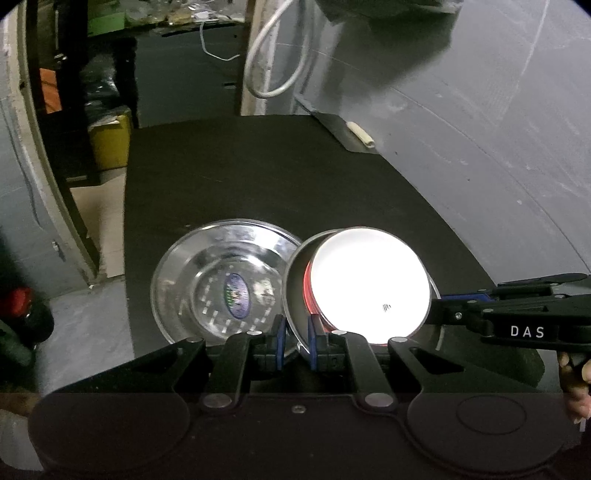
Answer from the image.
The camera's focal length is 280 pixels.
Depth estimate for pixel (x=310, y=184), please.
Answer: Approximately 421 mm.
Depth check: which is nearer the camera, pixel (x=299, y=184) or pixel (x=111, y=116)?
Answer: Pixel (x=299, y=184).
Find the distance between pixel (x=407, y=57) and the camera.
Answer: Approximately 395 mm.
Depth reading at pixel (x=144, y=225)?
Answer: Approximately 307 mm.
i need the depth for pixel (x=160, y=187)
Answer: Approximately 355 mm.
